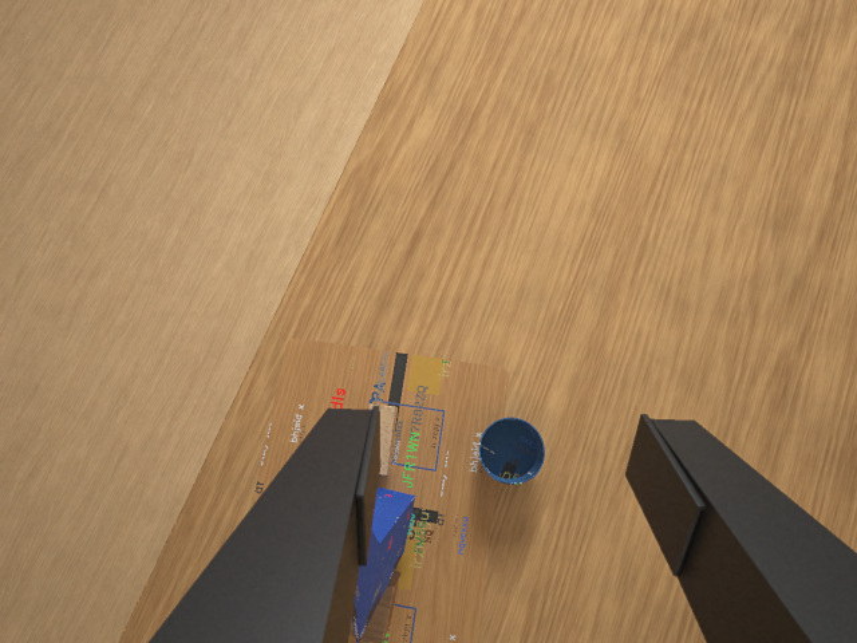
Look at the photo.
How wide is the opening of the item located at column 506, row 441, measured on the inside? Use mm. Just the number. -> 53
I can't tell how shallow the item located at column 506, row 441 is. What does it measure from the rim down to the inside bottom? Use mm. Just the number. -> 31
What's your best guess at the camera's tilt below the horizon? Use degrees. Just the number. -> 77
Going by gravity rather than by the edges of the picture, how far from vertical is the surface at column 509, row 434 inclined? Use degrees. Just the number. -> 90
